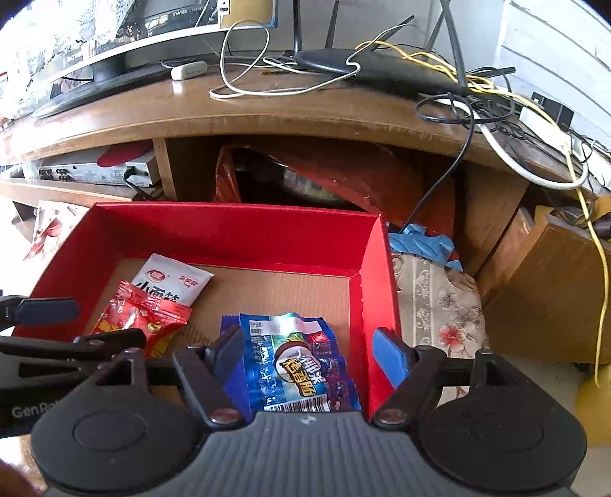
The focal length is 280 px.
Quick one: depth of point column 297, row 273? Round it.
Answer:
It's about 26 centimetres away.
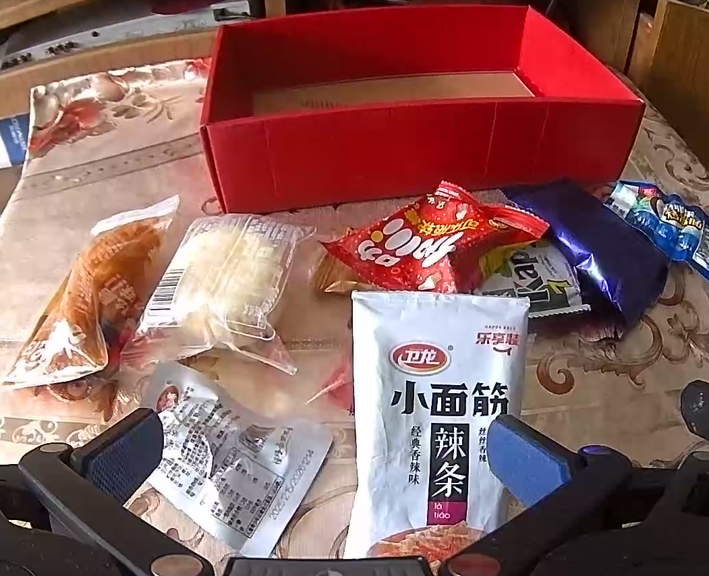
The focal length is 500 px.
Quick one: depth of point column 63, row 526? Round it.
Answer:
It's about 7 centimetres away.
